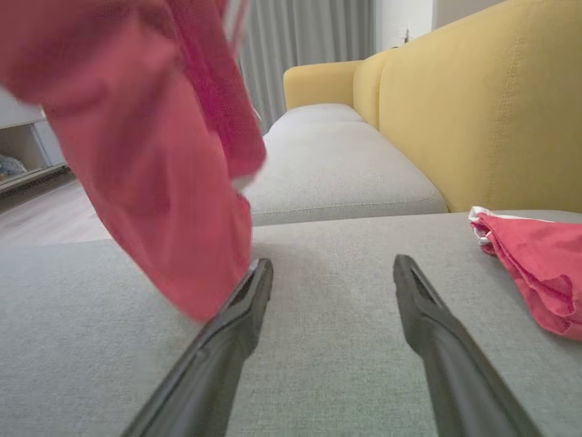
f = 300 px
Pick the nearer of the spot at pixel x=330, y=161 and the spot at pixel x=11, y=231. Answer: The spot at pixel x=330, y=161.
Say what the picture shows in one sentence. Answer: A close view along a grey and yellow sofa, with pinkish-red fabric at the left and right and two dark gripper fingers in front.
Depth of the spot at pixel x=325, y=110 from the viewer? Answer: 2.096 m.
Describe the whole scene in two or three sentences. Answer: A sofa with light grey seats and a yellow back stretches away from the camera, with grey curtains behind it. Two dark gripper fingers reach in from the bottom, and a blurry pinkish-red cloth hangs at the upper left. Another pinkish-red cloth with a white edge lies on the seat at the right.
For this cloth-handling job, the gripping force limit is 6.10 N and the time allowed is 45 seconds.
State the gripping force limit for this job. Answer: 6.10 N
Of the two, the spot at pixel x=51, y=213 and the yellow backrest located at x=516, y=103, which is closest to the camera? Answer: The yellow backrest located at x=516, y=103.
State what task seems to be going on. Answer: Handling pinkish-red cloth on a sofa
